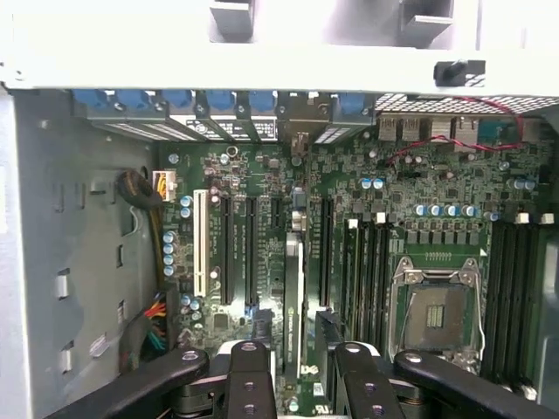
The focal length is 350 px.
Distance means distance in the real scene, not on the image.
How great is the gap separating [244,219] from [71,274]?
0.14m

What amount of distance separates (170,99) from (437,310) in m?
0.26

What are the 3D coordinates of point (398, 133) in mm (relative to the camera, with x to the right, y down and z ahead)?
(92, -62, 264)

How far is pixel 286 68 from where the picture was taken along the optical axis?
12.8cm

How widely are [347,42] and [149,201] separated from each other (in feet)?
0.68

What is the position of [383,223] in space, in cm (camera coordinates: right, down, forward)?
(8.5, 0.8, 28.0)

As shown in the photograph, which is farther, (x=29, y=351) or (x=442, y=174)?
(x=442, y=174)

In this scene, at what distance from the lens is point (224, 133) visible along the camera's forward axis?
234 mm

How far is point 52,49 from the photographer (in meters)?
0.13

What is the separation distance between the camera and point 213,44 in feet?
0.42

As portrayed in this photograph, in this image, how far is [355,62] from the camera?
128 millimetres

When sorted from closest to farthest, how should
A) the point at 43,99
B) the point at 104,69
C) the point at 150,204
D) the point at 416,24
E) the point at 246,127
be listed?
the point at 104,69 < the point at 43,99 < the point at 246,127 < the point at 150,204 < the point at 416,24

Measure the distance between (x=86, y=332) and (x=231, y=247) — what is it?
12.3cm

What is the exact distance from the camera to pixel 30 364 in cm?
14.6

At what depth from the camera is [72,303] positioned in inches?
6.91

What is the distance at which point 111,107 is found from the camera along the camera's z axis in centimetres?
16.9

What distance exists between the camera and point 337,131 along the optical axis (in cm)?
19.7

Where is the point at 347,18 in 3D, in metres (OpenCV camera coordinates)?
(0.057, -0.163, 0.285)

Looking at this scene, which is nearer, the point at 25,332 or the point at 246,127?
the point at 25,332

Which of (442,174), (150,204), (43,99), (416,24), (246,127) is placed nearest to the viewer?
(43,99)

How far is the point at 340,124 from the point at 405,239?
0.493 ft

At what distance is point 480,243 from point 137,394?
0.29 m

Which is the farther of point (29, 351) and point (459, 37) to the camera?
point (459, 37)
